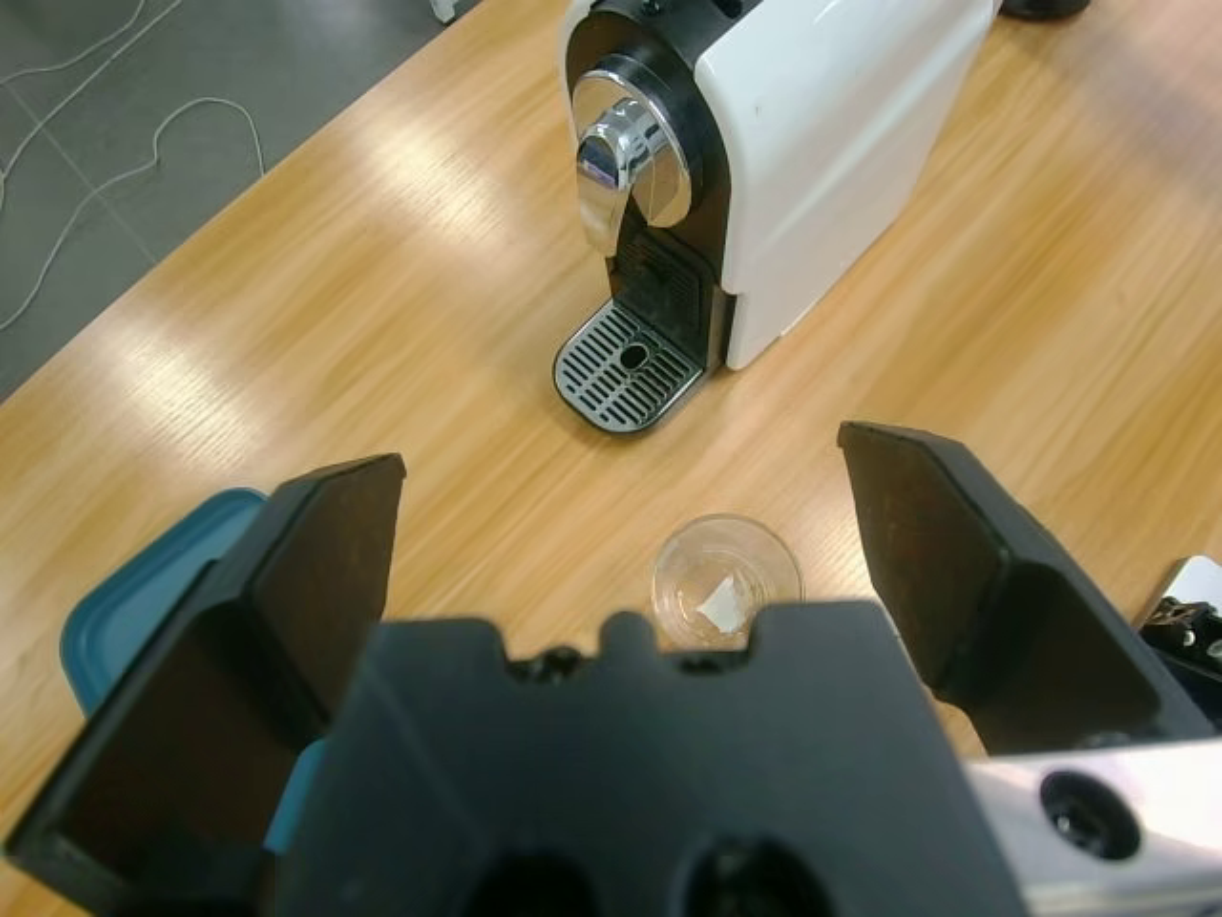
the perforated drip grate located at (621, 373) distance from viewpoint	36.8 cm
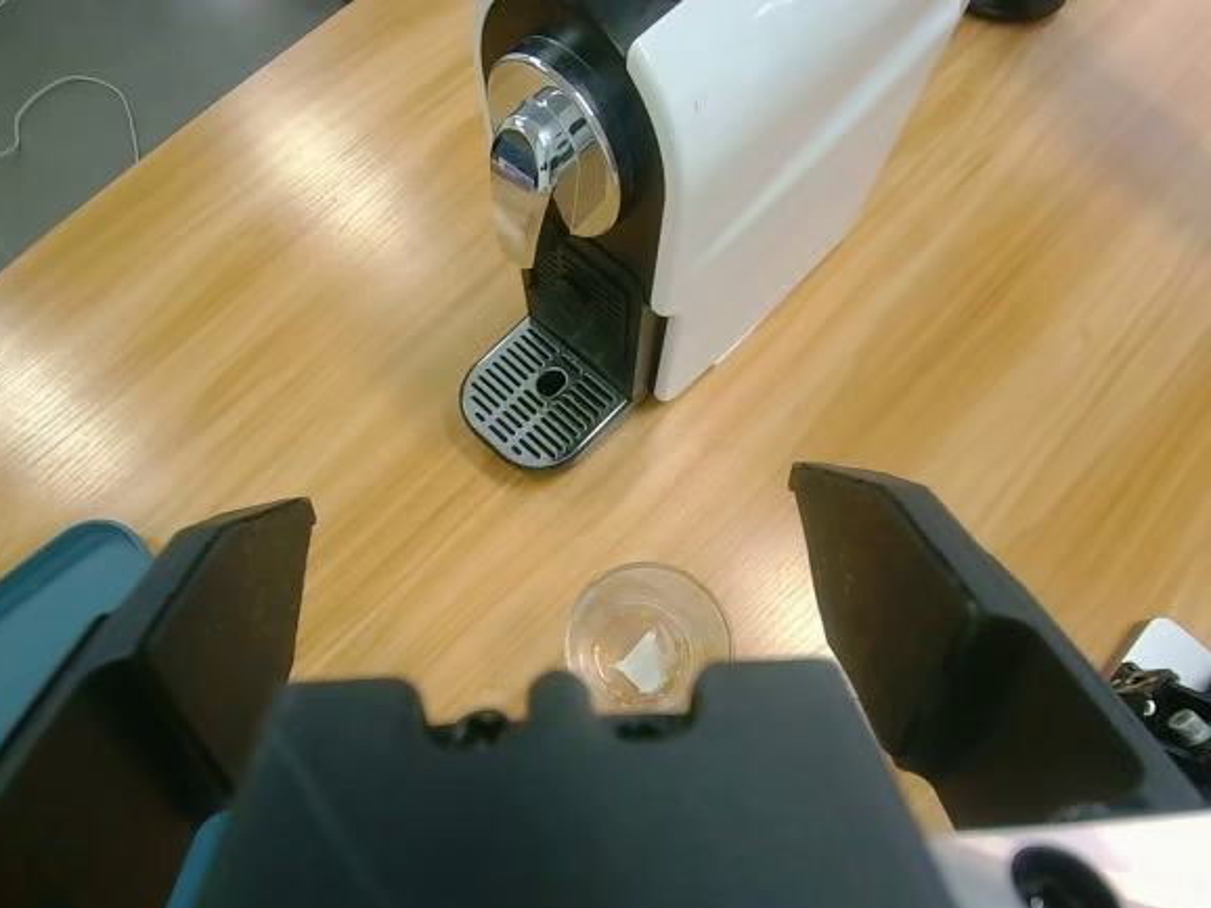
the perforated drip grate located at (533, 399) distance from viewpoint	36.1 cm
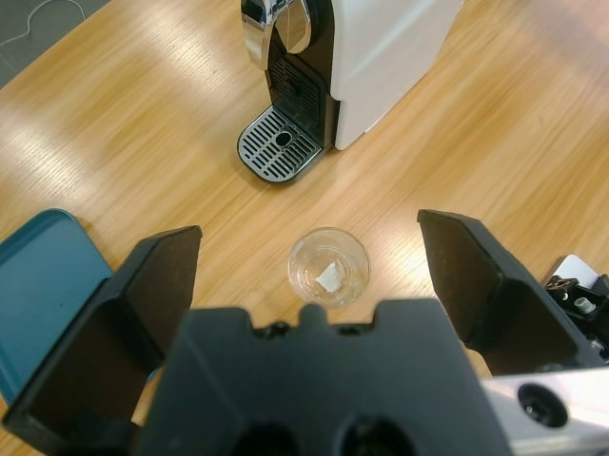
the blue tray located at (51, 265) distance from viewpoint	32.5 cm
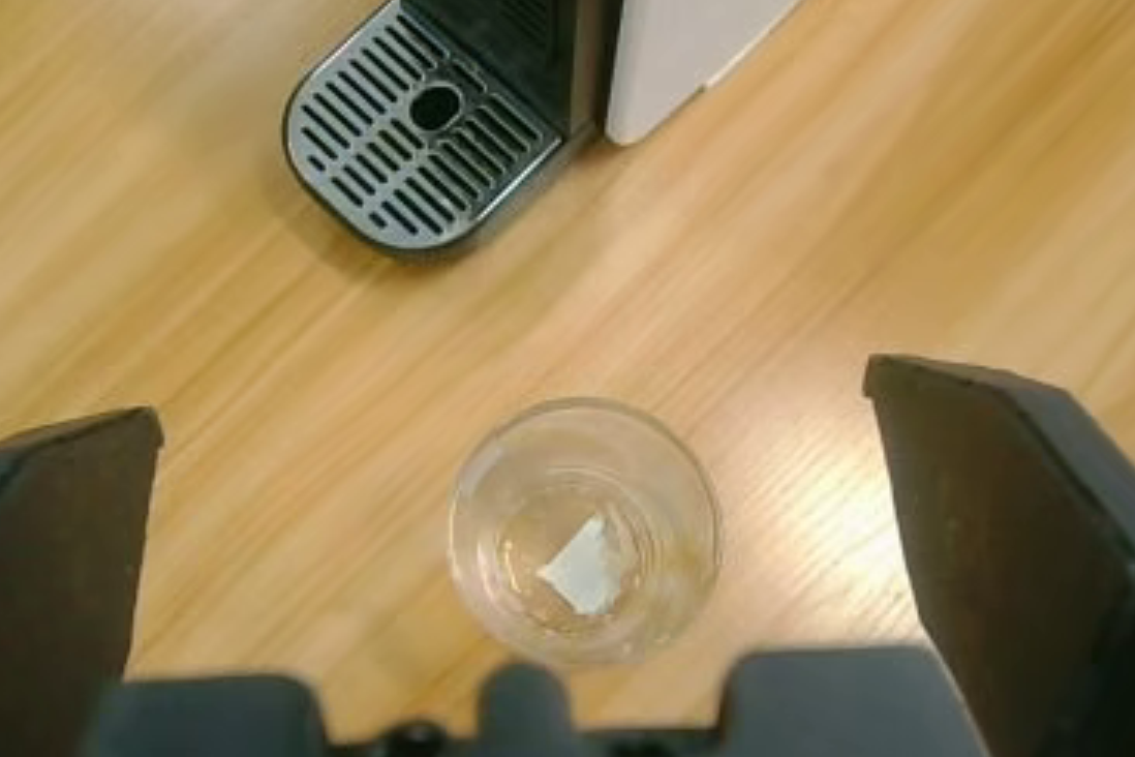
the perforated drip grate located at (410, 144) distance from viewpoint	32.1 cm
